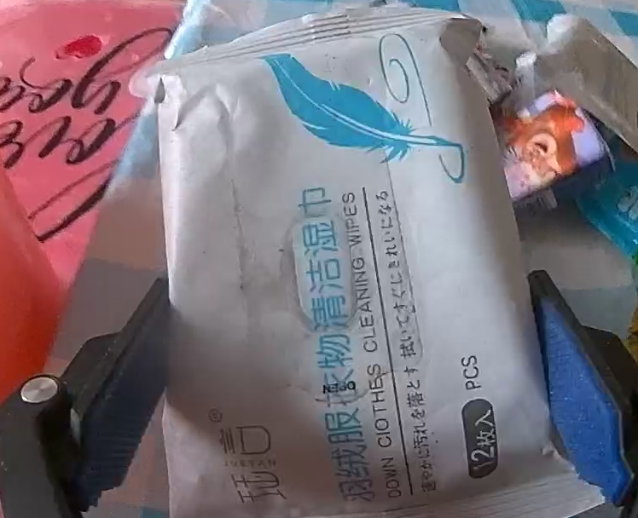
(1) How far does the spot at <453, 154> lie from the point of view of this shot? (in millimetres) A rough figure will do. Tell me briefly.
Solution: 106 millimetres or so.
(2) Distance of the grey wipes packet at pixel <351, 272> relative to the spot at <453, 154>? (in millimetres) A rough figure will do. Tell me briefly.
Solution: ~33 millimetres
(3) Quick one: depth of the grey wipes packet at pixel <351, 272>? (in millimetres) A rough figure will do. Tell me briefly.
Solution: Depth: 105 millimetres.
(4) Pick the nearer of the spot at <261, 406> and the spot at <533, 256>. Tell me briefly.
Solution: It looks like the spot at <261, 406> is nearer.
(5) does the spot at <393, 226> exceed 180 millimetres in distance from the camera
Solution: no
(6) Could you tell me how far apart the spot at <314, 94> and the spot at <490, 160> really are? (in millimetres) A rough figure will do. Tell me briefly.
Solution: Roughly 42 millimetres.
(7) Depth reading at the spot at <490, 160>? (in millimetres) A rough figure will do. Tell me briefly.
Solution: 107 millimetres, roughly.
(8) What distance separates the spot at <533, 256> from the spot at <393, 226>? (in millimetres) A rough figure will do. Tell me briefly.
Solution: Straight line: 177 millimetres.
